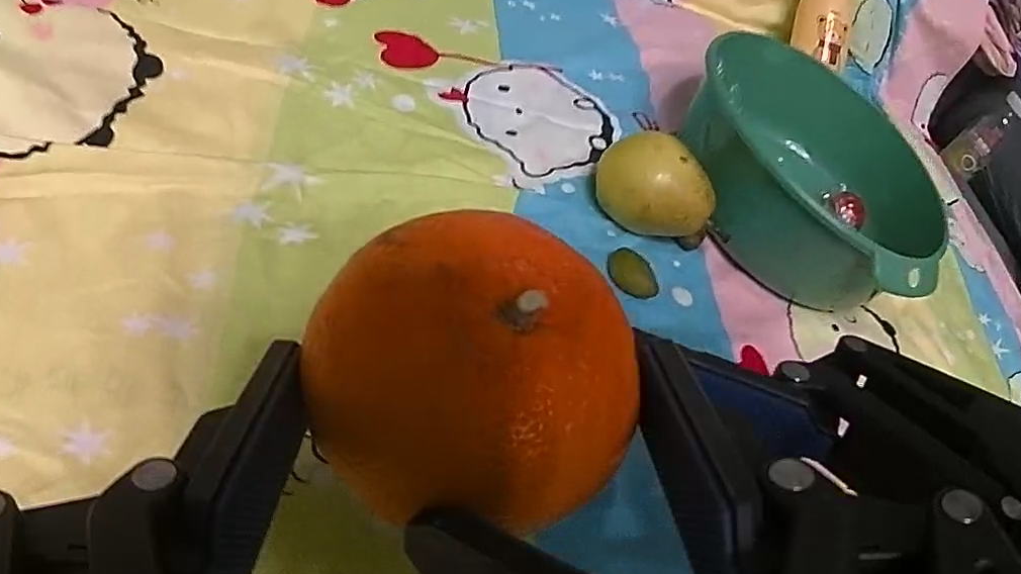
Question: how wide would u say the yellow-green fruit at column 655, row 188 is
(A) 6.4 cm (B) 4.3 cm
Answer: (A)

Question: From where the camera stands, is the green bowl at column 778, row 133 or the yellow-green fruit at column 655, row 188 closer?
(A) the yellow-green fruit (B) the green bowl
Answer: (A)

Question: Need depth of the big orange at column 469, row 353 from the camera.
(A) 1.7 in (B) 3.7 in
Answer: (B)

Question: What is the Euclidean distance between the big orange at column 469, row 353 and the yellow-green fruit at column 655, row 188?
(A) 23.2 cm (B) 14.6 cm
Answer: (A)

